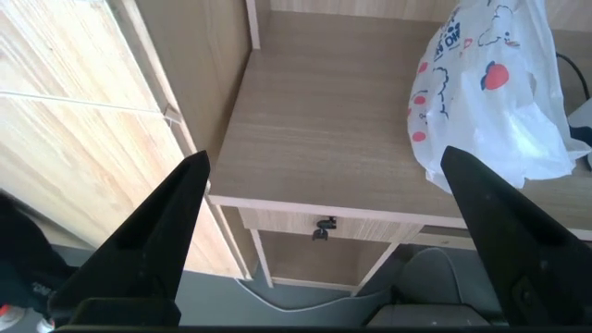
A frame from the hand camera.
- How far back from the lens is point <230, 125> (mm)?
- 493 mm
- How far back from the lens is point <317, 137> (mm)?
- 483 mm
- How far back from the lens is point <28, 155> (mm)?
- 494 mm
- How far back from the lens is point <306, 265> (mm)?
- 978 mm
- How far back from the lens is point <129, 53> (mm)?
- 286 mm
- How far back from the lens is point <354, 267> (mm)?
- 977 mm
